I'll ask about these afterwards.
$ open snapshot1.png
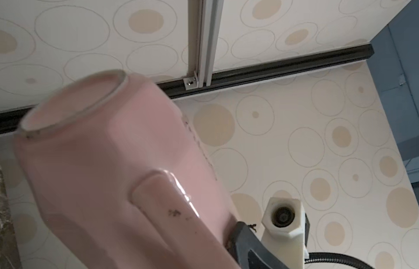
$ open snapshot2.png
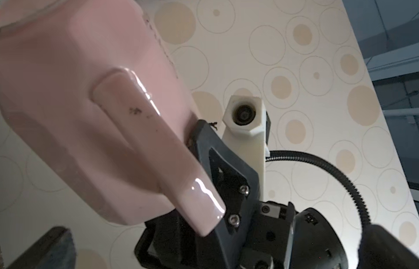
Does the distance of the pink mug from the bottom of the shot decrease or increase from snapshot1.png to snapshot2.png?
Increase
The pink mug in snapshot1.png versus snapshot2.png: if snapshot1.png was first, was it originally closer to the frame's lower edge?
Yes
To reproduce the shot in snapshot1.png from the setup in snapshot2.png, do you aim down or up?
Up
